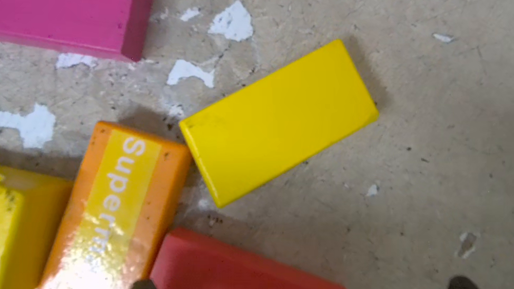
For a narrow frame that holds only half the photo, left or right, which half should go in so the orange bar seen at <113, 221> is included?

left

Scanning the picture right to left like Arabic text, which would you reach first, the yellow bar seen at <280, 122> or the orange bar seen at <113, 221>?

the yellow bar

